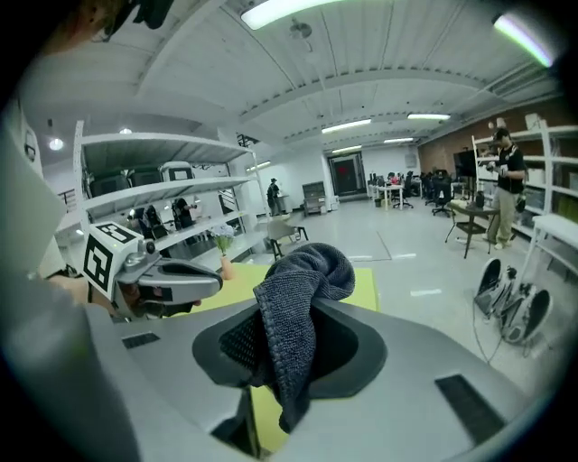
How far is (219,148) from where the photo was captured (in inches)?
54.64

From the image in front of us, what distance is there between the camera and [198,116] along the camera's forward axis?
1.463m

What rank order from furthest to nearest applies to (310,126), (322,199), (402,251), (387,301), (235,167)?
(322,199) > (310,126) > (235,167) > (402,251) > (387,301)

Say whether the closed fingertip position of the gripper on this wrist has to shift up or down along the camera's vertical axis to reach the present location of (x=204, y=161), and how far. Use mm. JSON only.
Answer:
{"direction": "up", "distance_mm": 1044}

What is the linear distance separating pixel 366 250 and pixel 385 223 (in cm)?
146.6

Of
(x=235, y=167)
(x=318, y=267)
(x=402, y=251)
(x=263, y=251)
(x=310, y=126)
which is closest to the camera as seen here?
(x=318, y=267)

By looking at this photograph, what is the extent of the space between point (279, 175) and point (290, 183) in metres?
0.560

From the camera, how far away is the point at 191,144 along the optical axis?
106.2 centimetres

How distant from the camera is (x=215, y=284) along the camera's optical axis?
0.528 feet

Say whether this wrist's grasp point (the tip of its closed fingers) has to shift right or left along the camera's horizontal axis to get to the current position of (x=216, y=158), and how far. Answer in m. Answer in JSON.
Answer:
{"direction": "left", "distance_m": 1.077}

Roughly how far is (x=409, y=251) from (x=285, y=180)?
15.555 feet

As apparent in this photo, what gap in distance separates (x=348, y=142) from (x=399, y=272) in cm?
526.6

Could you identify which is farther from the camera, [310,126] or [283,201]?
[283,201]

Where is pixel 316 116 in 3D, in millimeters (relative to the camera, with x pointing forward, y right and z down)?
(2828, 635, -2865)

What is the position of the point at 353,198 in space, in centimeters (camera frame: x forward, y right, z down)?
(591.6, 288.3, -149.4)

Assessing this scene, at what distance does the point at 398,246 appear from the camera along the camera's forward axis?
75.58 inches

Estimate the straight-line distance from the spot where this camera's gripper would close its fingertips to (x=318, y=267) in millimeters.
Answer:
37

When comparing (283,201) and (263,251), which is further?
(283,201)

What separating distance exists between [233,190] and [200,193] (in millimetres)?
633

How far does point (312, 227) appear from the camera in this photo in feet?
12.757

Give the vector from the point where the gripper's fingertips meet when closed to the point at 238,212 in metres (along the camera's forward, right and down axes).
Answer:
(1.450, -0.618, -0.264)

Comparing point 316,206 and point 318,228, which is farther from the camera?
point 316,206

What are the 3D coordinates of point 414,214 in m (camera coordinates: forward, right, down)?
(3.048, 3.437, -0.447)

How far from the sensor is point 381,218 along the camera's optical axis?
3352 millimetres

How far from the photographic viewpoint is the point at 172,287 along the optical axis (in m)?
0.124

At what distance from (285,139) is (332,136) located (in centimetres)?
177.6

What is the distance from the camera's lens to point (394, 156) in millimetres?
4405
